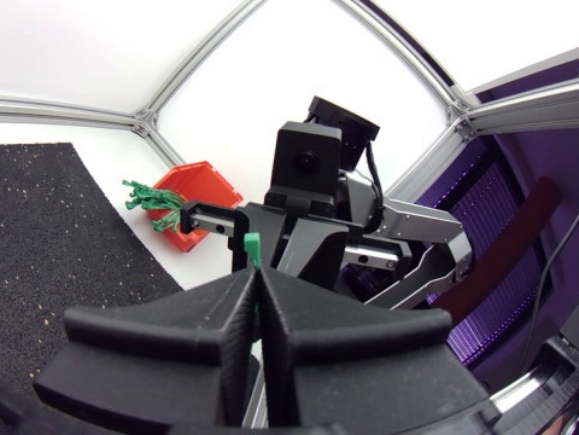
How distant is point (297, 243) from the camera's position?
0.144 m

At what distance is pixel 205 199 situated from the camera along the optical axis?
68.8 cm

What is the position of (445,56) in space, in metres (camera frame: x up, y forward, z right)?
(0.417, 0.558, 0.440)

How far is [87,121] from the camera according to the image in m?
0.520

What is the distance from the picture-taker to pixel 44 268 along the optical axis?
236 millimetres

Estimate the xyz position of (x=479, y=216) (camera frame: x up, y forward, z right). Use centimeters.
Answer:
(-3.4, 233.6, 197.3)

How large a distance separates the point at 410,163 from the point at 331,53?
1.307 ft

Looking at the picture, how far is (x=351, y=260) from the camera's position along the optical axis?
0.173m

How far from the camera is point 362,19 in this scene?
0.655 metres

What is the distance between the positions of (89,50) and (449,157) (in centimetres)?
97.3

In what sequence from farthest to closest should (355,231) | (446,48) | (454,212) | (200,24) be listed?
1. (454,212)
2. (200,24)
3. (446,48)
4. (355,231)

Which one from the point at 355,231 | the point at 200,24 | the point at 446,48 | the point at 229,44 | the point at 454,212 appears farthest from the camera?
the point at 454,212

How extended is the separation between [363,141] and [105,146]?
0.620m

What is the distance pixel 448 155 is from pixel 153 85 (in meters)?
0.914

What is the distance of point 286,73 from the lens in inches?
28.31

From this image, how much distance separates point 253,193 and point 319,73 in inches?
16.11

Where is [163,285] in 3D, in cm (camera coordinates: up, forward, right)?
(-11.8, 41.5, -20.8)

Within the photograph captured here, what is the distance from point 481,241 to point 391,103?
2480mm

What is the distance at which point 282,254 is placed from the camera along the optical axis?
150 mm

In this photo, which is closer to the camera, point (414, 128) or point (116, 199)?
point (116, 199)

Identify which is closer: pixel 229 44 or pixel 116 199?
pixel 116 199

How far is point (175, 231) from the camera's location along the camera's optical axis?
50.3cm

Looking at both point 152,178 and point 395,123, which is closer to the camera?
point 152,178
